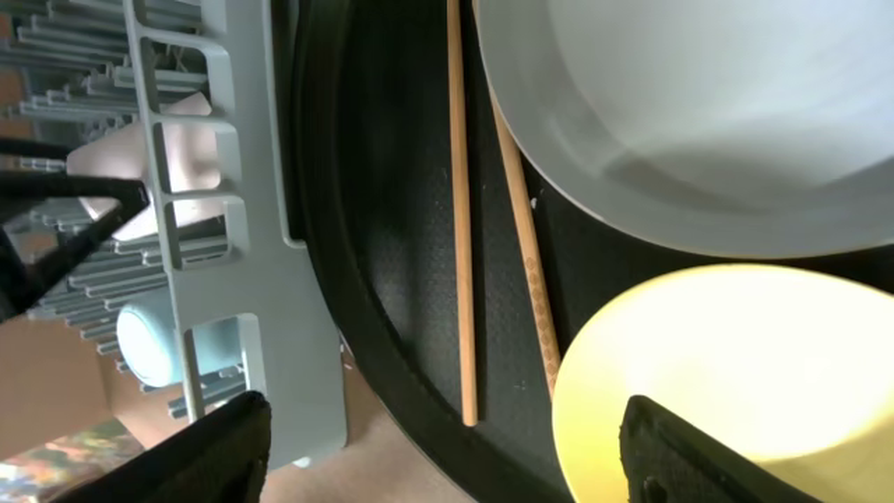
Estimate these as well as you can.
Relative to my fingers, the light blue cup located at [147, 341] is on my left.
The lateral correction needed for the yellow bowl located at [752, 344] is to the right.
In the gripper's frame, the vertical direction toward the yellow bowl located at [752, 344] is down.
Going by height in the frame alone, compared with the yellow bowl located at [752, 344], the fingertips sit lower.
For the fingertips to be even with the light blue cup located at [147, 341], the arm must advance 5.9 inches.
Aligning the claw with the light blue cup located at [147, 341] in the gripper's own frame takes 7.0 inches left and 3.5 inches down.
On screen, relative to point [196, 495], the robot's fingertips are higher.
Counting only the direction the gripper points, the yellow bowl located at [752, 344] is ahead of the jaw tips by 2.2 inches.
